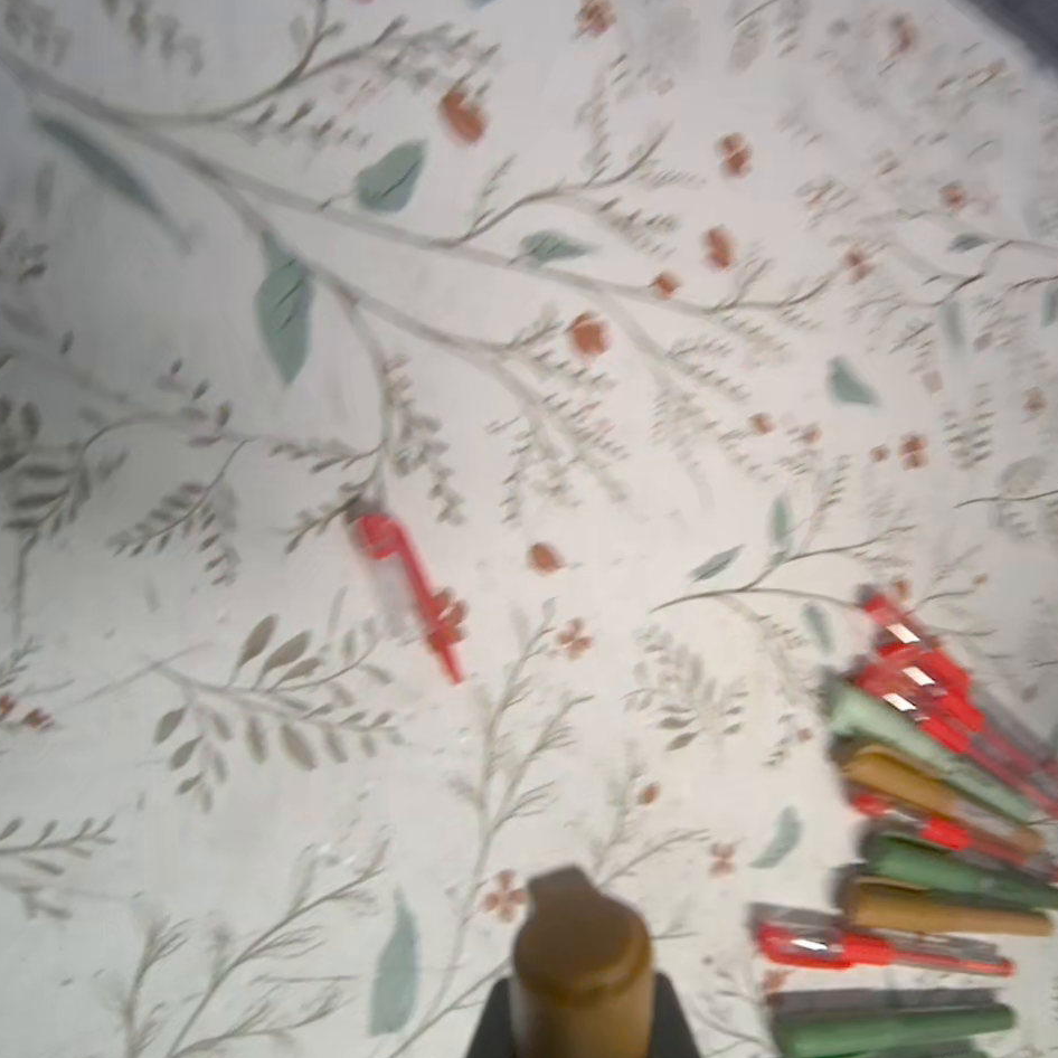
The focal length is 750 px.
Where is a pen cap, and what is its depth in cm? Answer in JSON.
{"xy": [600, 954], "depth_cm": 6.2}
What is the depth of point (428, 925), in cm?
21.1
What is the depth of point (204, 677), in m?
0.188
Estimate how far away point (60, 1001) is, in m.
0.168
